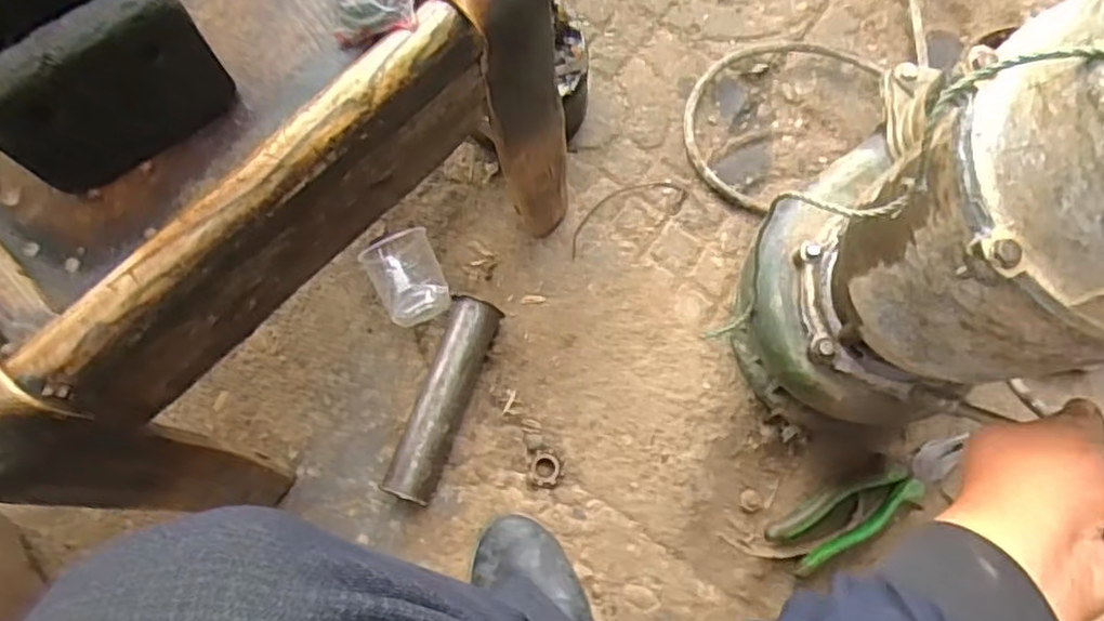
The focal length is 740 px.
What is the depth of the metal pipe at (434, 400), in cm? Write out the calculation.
Edge pixels: (481, 300), (405, 500)
True size ≈ 18.2 cm
Apparent size = √((481 − 405)² + (500 − 300)²) = 214 px
Distance = focal length × true size ÷ apparent size = 740 × 18.2 ÷ 214 = 62.9 cm
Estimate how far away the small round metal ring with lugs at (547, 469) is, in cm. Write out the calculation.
Edge pixels: (545, 450), (545, 488)
True size ≈ 3.3 cm
Apparent size = 488 − 450 = 38 px
Distance = focal length × true size ÷ apparent size = 740 × 3.3 ÷ 38 = 64.3 cm
